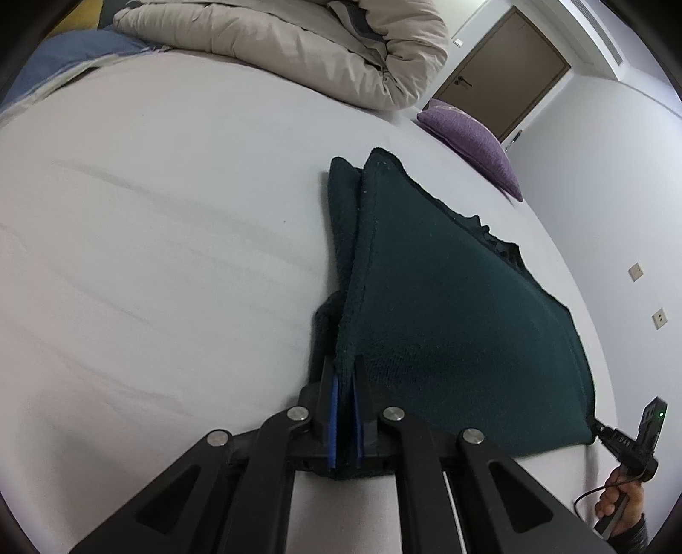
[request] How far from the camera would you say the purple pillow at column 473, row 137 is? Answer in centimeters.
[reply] Looks like 61.8 centimeters.
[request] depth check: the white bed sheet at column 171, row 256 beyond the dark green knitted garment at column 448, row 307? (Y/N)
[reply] N
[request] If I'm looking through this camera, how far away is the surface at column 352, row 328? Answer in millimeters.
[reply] Depth: 122 millimeters.
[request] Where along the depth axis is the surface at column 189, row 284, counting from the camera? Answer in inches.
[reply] Its depth is about 4.3 inches.
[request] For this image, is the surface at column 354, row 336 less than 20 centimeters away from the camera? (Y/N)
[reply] Y
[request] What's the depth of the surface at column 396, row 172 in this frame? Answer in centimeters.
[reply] Around 23.2 centimeters.
